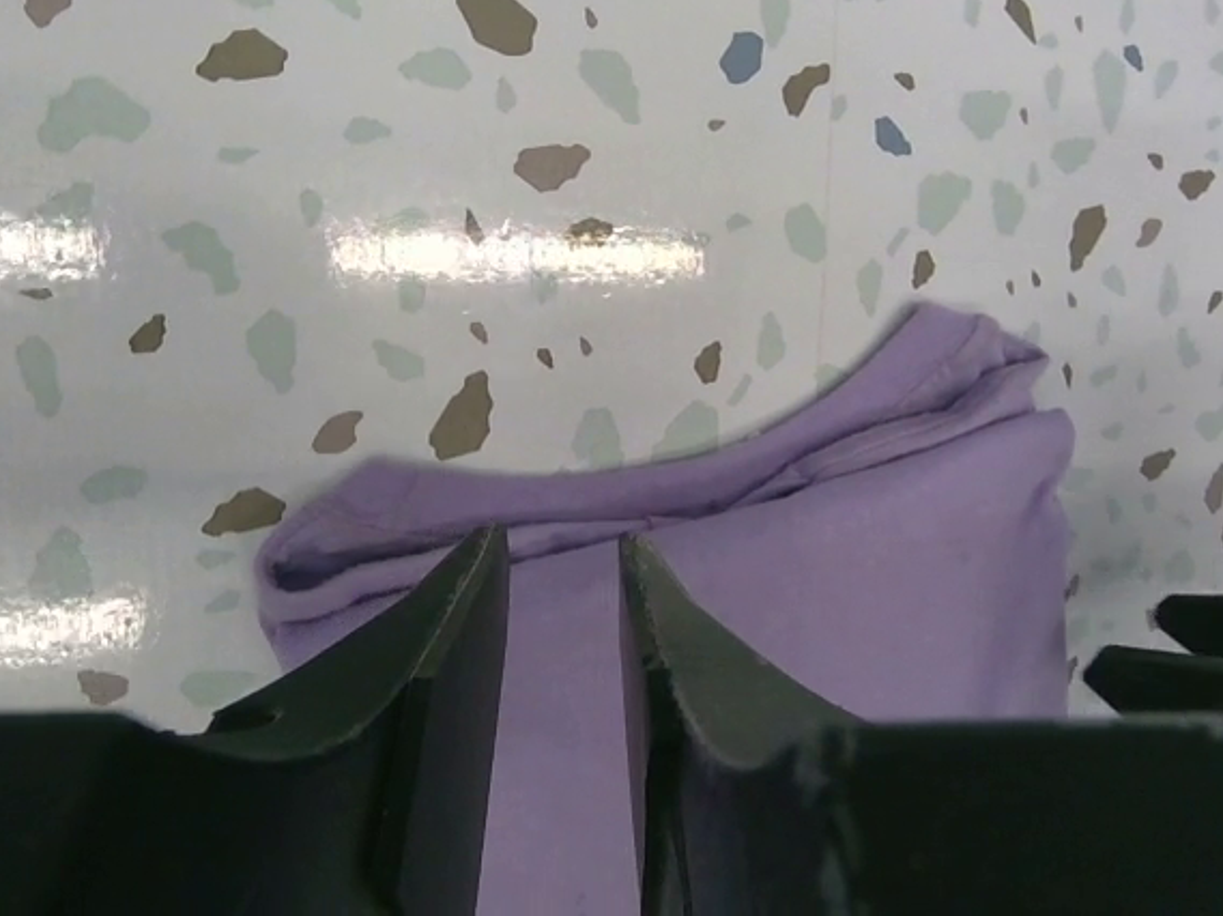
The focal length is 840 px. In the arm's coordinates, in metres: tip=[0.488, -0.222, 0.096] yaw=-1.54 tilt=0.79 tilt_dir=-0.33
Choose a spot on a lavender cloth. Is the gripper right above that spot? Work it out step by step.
Lavender cloth: at (878, 540)
Where the gripper would land: (467, 464)
Gap right in the image ~ 0.124 m
Gap up in the image ~ -0.029 m
Image right, in the arm's axes = (cos(yaw), sin(yaw)) = (cos(-1.54), sin(-1.54)) = (0.031, -1.000)
Image up, in the arm's axes = (-sin(yaw), cos(yaw)) = (1.000, 0.031)
Move = gap right * image right + gap up * image up = 0.124 * (0.031, -1.000) + (-0.029) * (1.000, 0.031) = (-0.025, -0.125) m
Goal = tip + move = (0.488, -0.222) + (-0.025, -0.125) = (0.463, -0.347) m
Distance to move = sqrt((-0.025)**2 + (-0.125)**2) = 0.127 m
Lined up (within 0.02 m)? 0.127 >= 0.02, so no
